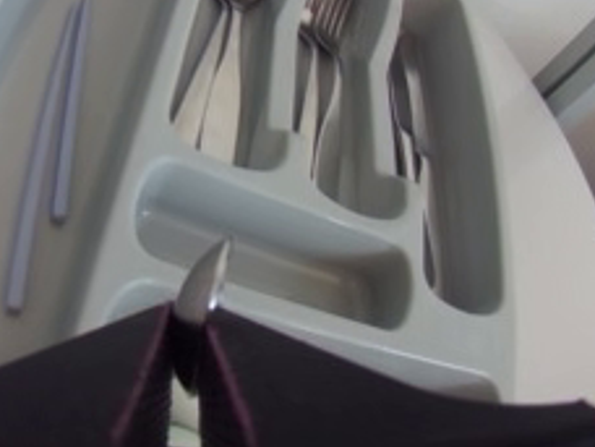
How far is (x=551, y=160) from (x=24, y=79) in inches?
16.53

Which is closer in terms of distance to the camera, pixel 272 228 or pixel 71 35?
pixel 272 228

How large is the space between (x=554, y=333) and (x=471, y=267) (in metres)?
0.118

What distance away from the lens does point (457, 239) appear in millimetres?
328

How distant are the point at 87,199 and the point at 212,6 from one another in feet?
0.537

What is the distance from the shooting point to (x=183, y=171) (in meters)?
0.231

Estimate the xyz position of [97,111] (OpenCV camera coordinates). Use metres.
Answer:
(-0.097, -0.055, 0.275)

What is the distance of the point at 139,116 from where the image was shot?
0.747 ft

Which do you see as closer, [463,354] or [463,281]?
[463,354]

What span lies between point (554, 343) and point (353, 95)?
0.702 ft

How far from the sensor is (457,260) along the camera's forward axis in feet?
1.055

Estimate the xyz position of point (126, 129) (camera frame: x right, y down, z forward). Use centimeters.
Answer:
(-7.0, -3.9, 23.6)

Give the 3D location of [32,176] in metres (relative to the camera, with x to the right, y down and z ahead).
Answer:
(-0.114, -0.019, 0.238)

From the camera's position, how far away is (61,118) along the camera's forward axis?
0.262 metres

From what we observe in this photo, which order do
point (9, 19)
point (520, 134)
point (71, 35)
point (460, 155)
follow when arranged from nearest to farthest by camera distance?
point (9, 19) < point (71, 35) < point (460, 155) < point (520, 134)

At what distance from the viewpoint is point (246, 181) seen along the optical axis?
0.791 feet

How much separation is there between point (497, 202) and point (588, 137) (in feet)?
2.241

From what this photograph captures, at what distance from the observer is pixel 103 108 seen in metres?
0.277

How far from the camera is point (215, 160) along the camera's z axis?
0.238 m

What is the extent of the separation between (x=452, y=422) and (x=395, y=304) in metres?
0.213

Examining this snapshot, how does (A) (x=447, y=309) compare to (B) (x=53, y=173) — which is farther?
(A) (x=447, y=309)

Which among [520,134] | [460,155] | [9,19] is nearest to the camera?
[9,19]

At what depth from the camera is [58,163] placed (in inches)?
9.78
